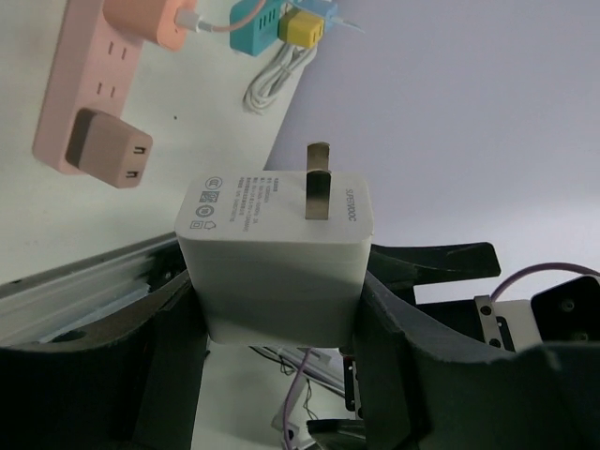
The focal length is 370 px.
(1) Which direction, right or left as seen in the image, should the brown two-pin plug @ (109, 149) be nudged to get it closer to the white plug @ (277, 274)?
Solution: right
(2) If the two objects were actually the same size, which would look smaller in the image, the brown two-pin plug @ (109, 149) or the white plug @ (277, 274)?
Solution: the brown two-pin plug
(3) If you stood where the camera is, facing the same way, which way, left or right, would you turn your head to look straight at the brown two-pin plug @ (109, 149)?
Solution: left
